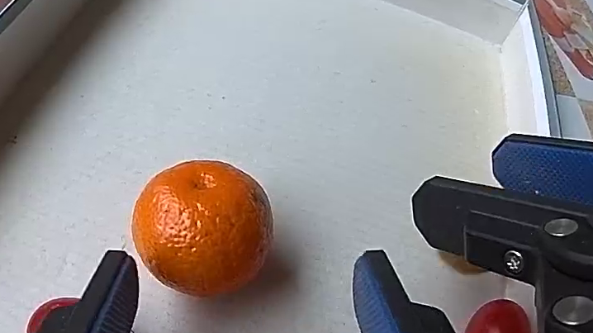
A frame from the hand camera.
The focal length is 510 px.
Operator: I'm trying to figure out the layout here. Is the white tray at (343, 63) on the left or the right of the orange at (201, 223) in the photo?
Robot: right
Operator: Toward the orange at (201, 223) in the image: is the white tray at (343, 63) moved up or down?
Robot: down
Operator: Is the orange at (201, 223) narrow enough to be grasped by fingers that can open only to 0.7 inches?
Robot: no
